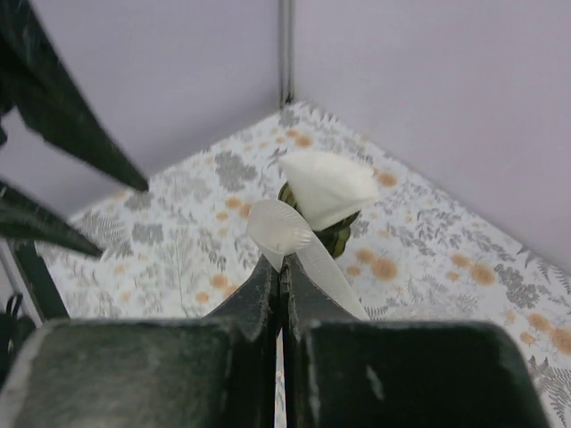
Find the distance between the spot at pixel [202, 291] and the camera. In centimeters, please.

About 59.7 cm.

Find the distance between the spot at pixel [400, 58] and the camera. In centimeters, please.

About 65.4 cm.

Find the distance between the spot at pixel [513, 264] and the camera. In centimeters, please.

About 62.4 cm.

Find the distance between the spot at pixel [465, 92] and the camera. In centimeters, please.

About 59.4 cm.

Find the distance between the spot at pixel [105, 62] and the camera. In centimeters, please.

About 61.7 cm.

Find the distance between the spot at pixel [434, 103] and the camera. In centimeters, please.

About 64.9 cm.

